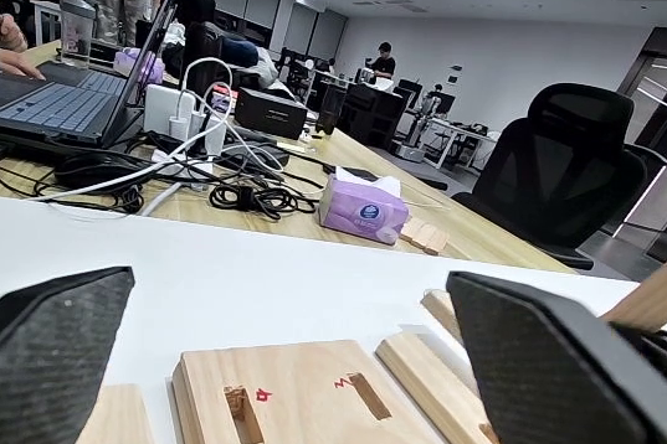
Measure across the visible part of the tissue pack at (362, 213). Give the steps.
True size ≈ 8.7 cm
Edge pixels: (357, 234), (371, 184)
Size in pixels = sqrt((371 - 357)^2 + (234 - 184)^2) = 52 px
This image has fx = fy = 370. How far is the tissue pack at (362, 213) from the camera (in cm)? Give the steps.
Distance from the camera = focal length * true size / size in pixels = 370 * 8.7 / 52 = 61.9 cm
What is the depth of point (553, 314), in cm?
6.2
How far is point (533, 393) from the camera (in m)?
0.063
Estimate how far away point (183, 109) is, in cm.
63.2
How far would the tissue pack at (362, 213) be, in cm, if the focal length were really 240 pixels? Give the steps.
Distance from the camera = focal length * true size / size in pixels = 240 * 8.7 / 52 = 40.2 cm
